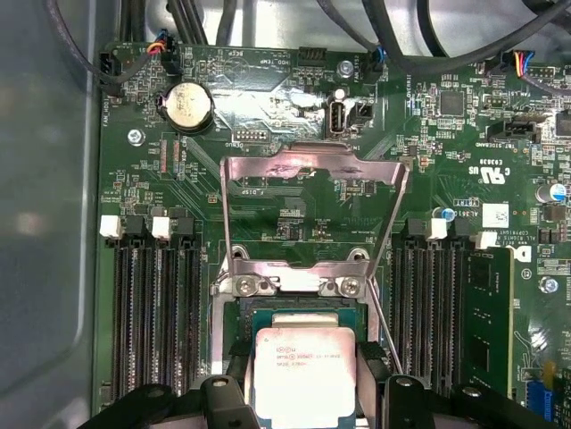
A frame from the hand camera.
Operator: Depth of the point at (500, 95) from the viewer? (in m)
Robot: Approximately 0.169 m.
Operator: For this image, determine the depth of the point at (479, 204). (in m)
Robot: Estimated at 0.168 m.
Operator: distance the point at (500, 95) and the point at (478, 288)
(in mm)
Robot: The distance is about 94 mm.
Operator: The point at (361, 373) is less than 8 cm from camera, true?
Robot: no
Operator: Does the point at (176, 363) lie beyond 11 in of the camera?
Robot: no
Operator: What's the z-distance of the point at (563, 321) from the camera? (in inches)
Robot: I'd estimate 6.6 in.
